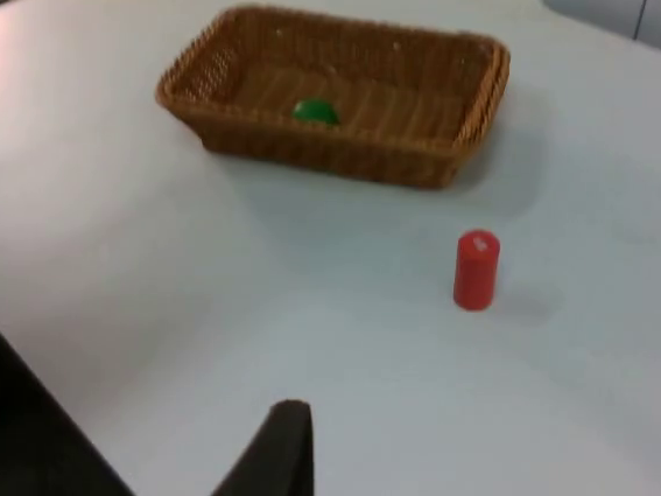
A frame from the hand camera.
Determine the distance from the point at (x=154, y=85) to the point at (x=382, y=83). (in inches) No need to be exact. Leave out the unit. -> 10
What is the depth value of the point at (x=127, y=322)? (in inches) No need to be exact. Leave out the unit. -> 21
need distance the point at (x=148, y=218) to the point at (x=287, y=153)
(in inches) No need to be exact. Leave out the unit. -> 5
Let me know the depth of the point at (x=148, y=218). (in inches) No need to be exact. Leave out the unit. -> 24
